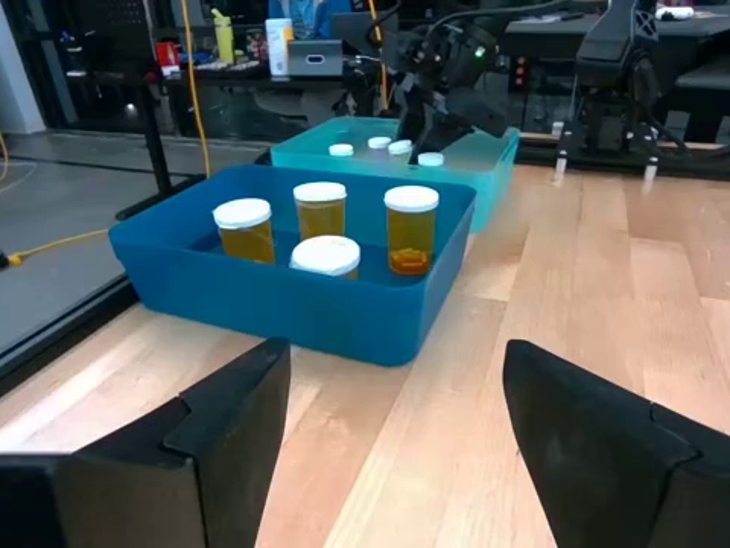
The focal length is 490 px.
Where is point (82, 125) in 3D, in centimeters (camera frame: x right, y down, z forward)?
(-230.8, -121.1, 396.3)

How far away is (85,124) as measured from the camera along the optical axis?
3.95m

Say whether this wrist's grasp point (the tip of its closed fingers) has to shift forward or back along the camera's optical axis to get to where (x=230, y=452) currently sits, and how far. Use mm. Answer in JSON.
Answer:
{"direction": "back", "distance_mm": 39}

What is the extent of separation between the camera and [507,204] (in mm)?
572

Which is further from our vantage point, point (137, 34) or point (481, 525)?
point (137, 34)

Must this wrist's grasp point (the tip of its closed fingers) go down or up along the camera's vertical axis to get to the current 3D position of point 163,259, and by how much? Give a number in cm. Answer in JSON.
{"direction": "up", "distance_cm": 3.1}

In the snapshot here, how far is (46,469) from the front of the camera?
36 millimetres

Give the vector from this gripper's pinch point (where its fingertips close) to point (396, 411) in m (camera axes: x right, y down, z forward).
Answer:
(0.011, 0.062, 0.186)

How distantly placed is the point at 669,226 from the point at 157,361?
50.2cm

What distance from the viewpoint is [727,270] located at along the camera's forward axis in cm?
43.1

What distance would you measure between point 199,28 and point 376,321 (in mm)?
2426

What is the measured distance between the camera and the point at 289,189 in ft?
1.64

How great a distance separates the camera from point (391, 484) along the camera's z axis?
251mm

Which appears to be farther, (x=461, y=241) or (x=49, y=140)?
(x=49, y=140)

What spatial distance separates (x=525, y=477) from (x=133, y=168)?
11.749ft

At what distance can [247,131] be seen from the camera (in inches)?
130.76

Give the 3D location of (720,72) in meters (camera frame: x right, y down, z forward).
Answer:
(0.683, -0.388, 0.956)

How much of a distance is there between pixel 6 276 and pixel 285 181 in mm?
2150

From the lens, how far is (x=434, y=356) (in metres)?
0.34

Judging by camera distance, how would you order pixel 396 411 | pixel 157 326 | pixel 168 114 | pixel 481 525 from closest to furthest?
pixel 481 525 → pixel 396 411 → pixel 157 326 → pixel 168 114

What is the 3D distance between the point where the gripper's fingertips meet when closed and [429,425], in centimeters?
19.0

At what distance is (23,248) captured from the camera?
2.28 meters

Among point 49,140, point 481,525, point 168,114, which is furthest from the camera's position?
point 49,140

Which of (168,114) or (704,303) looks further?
(168,114)

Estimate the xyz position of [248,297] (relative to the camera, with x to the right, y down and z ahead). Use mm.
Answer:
(-81, 16, 339)

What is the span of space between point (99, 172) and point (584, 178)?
3.35 meters

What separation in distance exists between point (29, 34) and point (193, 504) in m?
4.58
